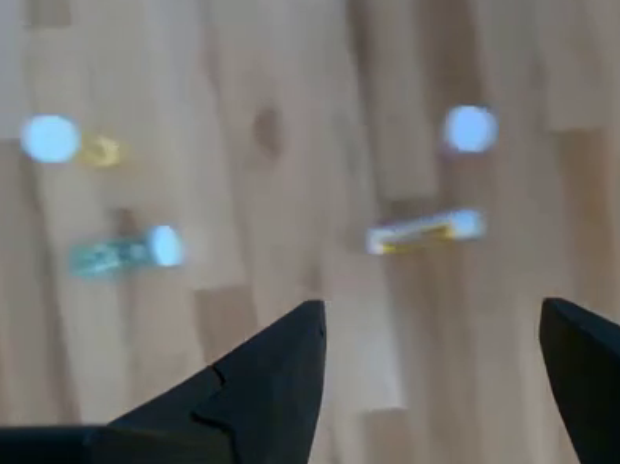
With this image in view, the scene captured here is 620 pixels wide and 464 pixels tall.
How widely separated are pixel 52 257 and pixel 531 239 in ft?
1.084

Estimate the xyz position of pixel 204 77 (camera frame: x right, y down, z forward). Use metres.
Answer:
(-0.070, -0.106, 0.363)

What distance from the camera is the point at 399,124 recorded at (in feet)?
1.148

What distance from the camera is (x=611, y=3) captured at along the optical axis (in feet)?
1.091

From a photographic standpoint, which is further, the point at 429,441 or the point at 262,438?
the point at 429,441

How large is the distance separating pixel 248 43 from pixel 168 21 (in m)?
0.056

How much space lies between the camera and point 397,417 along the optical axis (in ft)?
1.158

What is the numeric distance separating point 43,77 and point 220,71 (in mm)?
118

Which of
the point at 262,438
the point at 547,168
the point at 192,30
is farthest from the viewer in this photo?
the point at 192,30

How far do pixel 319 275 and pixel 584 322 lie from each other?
10.88 inches

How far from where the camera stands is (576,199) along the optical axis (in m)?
0.338

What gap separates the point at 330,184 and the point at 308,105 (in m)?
0.056

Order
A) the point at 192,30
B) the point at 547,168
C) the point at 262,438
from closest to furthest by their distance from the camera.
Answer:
the point at 262,438 → the point at 547,168 → the point at 192,30

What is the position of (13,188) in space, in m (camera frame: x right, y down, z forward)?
(-0.197, -0.029, 0.376)

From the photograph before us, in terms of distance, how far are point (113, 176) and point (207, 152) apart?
0.214 feet

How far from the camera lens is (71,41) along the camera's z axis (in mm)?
372

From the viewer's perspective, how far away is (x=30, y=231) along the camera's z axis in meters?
0.376

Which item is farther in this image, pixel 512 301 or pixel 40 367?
pixel 40 367

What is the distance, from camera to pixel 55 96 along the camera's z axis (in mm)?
373

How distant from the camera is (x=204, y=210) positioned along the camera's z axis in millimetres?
364

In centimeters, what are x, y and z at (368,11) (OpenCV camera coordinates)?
(4.1, -15.4, 35.1)

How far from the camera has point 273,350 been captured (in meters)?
0.081

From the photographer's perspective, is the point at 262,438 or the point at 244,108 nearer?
the point at 262,438
